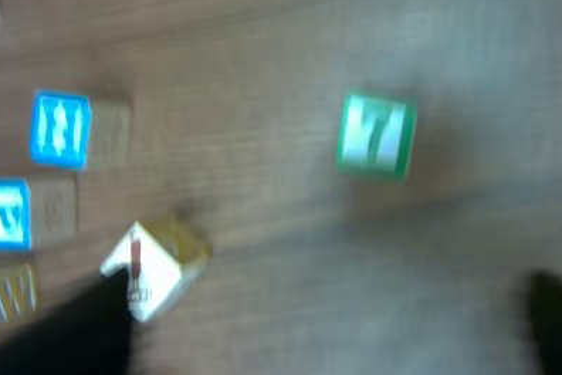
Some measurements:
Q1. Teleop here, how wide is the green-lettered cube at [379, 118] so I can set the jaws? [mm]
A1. around 29 millimetres

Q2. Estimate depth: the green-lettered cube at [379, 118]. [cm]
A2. around 18.1 centimetres

